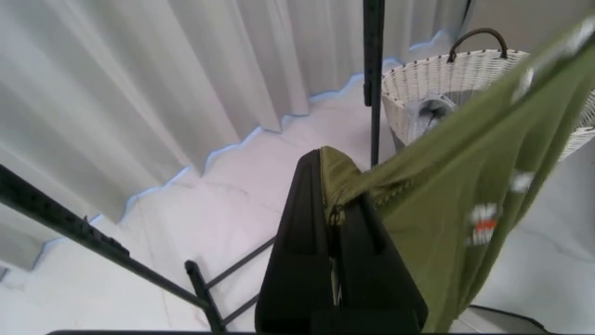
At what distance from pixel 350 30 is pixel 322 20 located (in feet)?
0.611

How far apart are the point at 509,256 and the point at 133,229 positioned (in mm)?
1403

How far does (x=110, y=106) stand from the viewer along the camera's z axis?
1069mm

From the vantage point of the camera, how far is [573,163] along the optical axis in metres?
1.074

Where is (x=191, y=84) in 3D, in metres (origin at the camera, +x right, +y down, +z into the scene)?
(-0.412, -0.334, 1.175)

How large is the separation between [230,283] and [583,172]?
130.2cm

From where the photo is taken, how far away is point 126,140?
3.856ft

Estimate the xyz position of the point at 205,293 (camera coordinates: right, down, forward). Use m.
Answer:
(-0.306, 0.425, 1.017)

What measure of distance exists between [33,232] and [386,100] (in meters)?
1.469

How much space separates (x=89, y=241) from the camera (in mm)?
557

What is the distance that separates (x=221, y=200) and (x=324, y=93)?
0.762 m

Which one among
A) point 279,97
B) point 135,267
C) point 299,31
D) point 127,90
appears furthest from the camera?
point 279,97

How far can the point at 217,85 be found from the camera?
122.2cm

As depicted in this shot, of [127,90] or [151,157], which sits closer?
[127,90]

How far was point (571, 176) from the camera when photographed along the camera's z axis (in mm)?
1048

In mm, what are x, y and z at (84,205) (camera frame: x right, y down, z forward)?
(-872, 149, 1221)

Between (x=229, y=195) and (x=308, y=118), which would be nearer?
(x=229, y=195)

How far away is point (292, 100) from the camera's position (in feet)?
4.682

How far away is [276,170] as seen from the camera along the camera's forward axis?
132.5 cm

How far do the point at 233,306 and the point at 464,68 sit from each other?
1.040 meters

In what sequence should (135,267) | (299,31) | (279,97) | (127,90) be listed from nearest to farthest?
(135,267) < (127,90) < (299,31) < (279,97)

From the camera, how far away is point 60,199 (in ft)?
3.811

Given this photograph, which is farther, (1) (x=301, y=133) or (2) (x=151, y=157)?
(1) (x=301, y=133)
